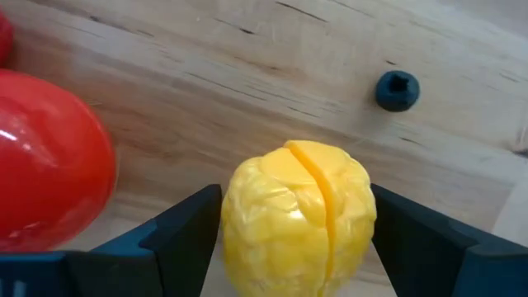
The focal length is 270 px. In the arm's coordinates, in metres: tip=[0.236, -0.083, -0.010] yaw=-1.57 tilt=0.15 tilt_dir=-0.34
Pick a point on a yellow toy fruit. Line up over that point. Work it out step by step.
Yellow toy fruit: pixel (299, 214)
Where the gripper would land: (295, 194)
Gap right in the image ≈ -0.004 m
Gap up in the image ≈ 0.007 m (as if seen from straight overhead; perspective puts the point's pixel below the landing spot)
Image right, in the arm's axes = (cos(yaw), sin(yaw)) = (cos(-1.57), sin(-1.57)) = (0.001, -1.000)
Image up, in the arm's axes = (-sin(yaw), cos(yaw)) = (1.000, 0.001)
Move = gap right × image right + gap up × image up = -0.004 × (0.001, -1.000) + 0.007 × (1.000, 0.001) = (0.007, 0.004) m
Goal = tip + move = (0.236, -0.083) + (0.007, 0.004) = (0.243, -0.079) m
Length of the move = √(0.007² + 0.004²) = 0.008 m
Lined up before moving (within 0.02 m)? 0.008 < 0.02, so yes
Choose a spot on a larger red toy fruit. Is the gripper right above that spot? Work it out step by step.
Larger red toy fruit: pixel (45, 157)
Where the gripper would land: (295, 194)
Gap right in the image ≈ -0.066 m
Gap up in the image ≈ 0.025 m
Image right, in the arm's axes = (cos(yaw), sin(yaw)) = (cos(-1.57), sin(-1.57)) = (0.001, -1.000)
Image up, in the arm's axes = (-sin(yaw), cos(yaw)) = (1.000, 0.001)
Move = gap right × image right + gap up × image up = -0.066 × (0.001, -1.000) + 0.025 × (1.000, 0.001) = (0.025, 0.066) m
Goal = tip + move = (0.236, -0.083) + (0.025, 0.066) = (0.261, -0.017) m
Length of the move = √(0.025² + 0.066²) = 0.071 m
Lined up (within 0.02 m)? 0.071 ≥ 0.02, so no
